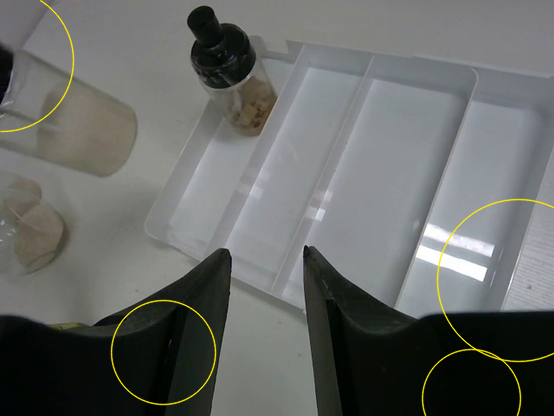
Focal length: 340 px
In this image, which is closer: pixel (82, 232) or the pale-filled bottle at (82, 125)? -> Pretty sure it's the pale-filled bottle at (82, 125).
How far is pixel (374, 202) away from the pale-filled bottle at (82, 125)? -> The distance is about 25.3cm.
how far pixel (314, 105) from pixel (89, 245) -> The distance is about 31.9cm.
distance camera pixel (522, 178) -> Approximately 30.0cm.
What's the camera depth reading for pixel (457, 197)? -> About 31.1cm.
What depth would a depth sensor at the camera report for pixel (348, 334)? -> I'd estimate 5.5cm.
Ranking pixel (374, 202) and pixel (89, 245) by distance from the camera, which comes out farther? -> Probably pixel (89, 245).
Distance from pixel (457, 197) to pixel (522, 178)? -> I'd say 5.7cm.
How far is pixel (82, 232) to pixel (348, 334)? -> ~45.5cm
